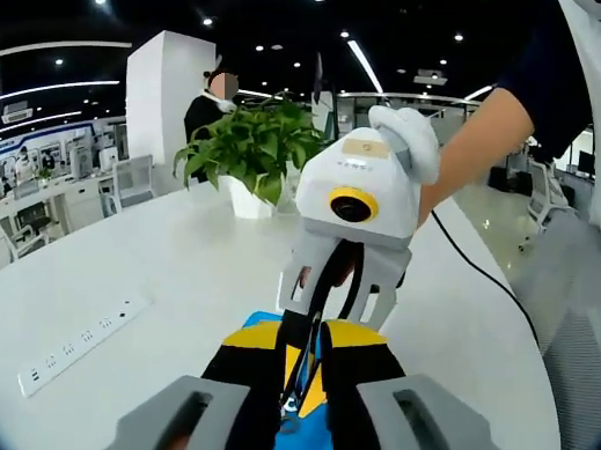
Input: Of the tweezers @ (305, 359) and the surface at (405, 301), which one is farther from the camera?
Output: surface at (405, 301)
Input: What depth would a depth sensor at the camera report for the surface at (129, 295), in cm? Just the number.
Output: 33.2
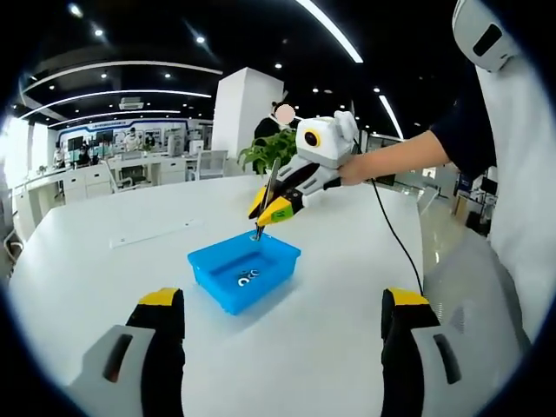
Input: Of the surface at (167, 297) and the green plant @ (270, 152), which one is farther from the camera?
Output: green plant @ (270, 152)
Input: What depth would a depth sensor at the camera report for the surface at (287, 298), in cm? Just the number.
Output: 27.2
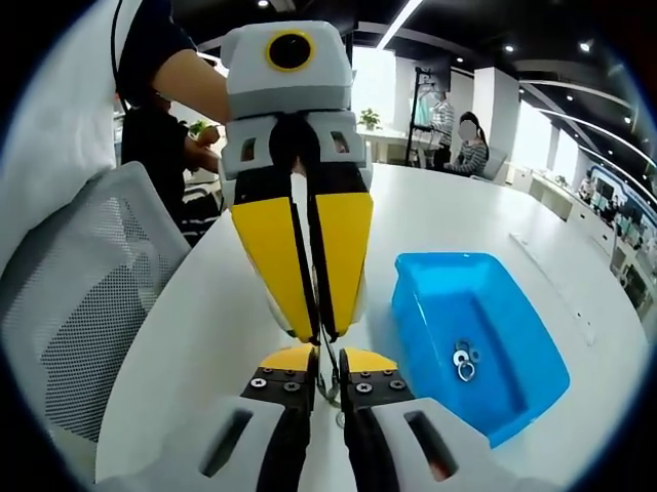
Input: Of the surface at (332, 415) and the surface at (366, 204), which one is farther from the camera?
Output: surface at (332, 415)
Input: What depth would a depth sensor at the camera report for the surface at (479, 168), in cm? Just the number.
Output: 159.8
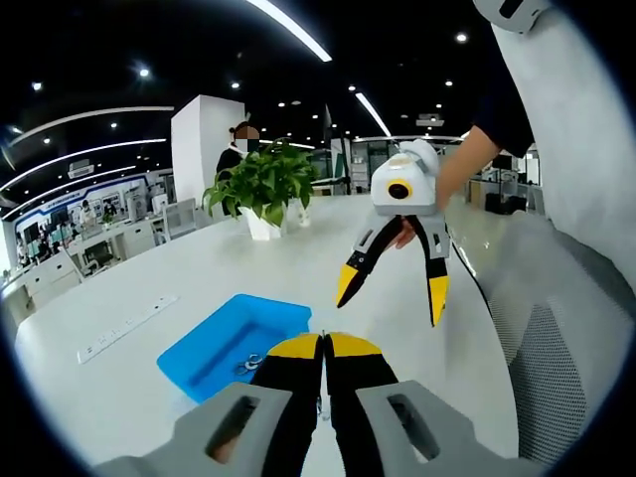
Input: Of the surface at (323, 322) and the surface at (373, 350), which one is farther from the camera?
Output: surface at (323, 322)
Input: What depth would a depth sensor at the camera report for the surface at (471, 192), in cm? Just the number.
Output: 439.2
